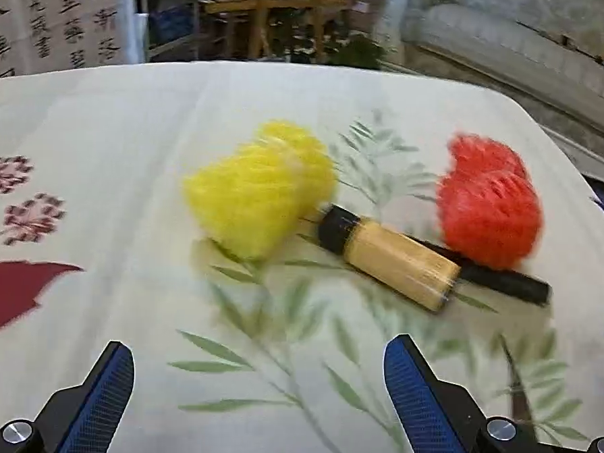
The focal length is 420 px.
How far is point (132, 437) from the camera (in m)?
0.135
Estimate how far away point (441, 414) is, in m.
0.078
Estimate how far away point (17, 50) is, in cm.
81.0
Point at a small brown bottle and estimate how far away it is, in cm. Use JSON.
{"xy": [374, 249], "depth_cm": 18.2}
